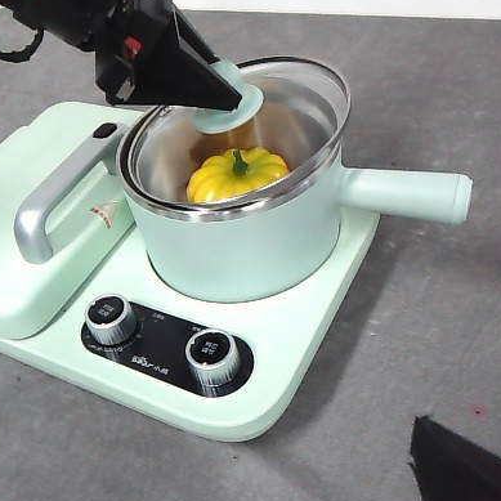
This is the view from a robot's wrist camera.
To bring the yellow pumpkin horizontally closer to the knob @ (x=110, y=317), is moving it leftward in the image the wrong way?
No
If the gripper ignored the item closer to the image's top edge, which of the knob or the yellow pumpkin would it pick?
The knob
Tallying items from right to left across the image, does the yellow pumpkin get tallied before the knob?
Yes
In a coordinate system for this image where y increases upward, would the yellow pumpkin get a higher y value than the knob?
Yes
